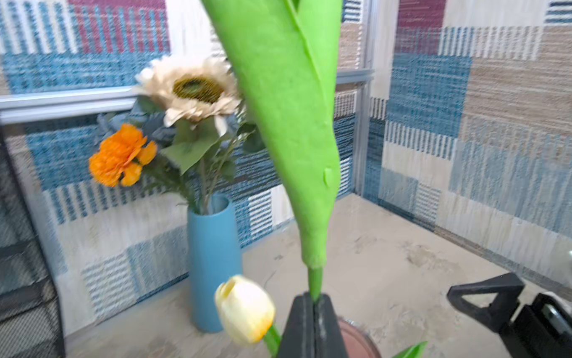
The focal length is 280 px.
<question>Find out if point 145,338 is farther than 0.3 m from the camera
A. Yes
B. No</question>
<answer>A</answer>
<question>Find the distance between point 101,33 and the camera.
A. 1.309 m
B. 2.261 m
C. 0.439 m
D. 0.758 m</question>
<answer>C</answer>
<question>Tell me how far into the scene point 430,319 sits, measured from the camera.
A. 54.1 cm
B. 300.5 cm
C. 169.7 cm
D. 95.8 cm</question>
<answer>A</answer>
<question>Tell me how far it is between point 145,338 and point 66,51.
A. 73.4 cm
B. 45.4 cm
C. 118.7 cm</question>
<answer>B</answer>
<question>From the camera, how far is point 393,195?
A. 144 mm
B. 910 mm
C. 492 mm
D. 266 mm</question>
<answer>B</answer>
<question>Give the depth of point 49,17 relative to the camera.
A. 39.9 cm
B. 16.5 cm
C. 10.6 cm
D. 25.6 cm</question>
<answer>A</answer>
